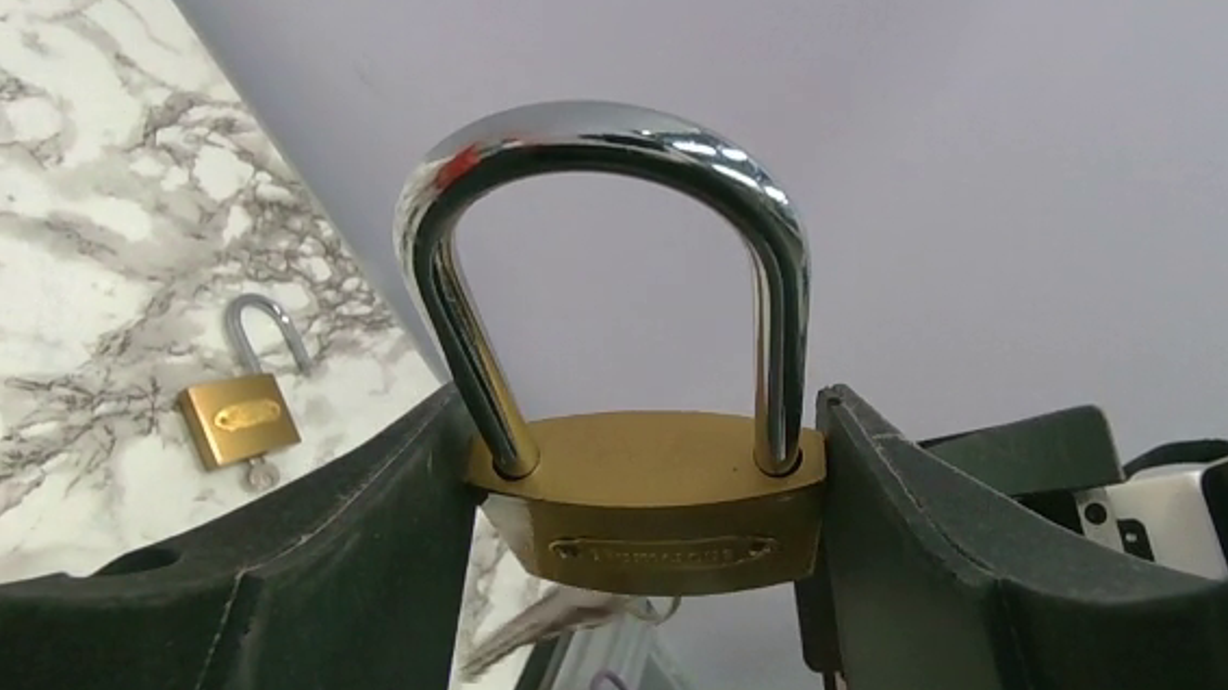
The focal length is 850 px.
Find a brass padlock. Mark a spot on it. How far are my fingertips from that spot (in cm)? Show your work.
Where the fingertips would meet: at (650, 402), depth ~ 14.9 cm
Brass padlock: at (630, 502), depth ~ 11.6 cm
Ahead = object depth - fingertip depth = 11.6 - 14.9 = -3.3 cm
Right of the fingertips ~ -0.1 cm
Down from the fingertips ~ 1.0 cm
Straight-line distance = sqrt(ahead**2 + right**2 + down**2) = sqrt((-3.3)**2 + (-0.1)**2 + 1.0**2) = 3.4 cm
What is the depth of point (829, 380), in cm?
70.8
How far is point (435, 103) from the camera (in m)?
0.699
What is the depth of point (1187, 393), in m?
0.655
